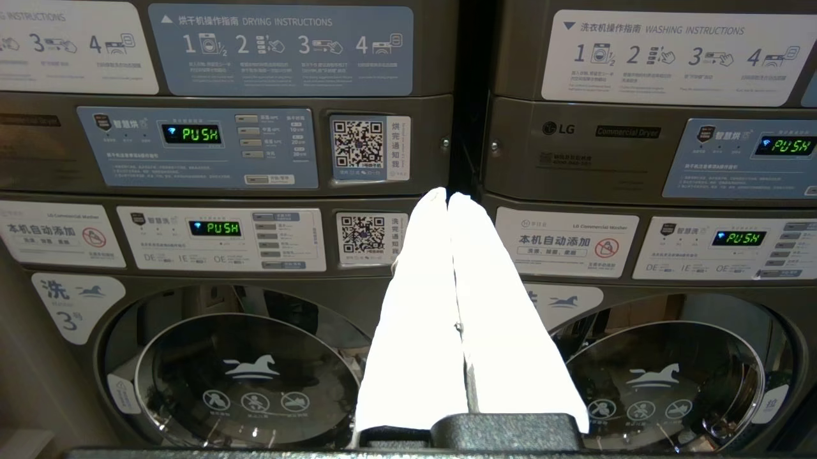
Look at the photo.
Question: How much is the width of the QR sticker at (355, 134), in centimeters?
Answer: 6.3 centimeters or so.

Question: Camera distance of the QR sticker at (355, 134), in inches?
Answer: I'd say 20.8 inches.

